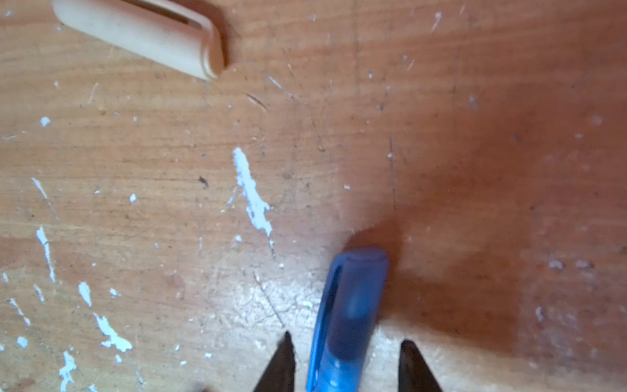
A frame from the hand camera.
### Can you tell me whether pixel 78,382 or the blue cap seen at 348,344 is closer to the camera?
The blue cap seen at 348,344.

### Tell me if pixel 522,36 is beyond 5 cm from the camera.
Yes.

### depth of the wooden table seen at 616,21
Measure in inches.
2.8 in.

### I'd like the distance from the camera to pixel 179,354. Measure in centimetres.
14.7 cm.

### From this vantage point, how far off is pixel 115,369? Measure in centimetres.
16.2 cm.

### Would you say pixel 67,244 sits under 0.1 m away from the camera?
No.

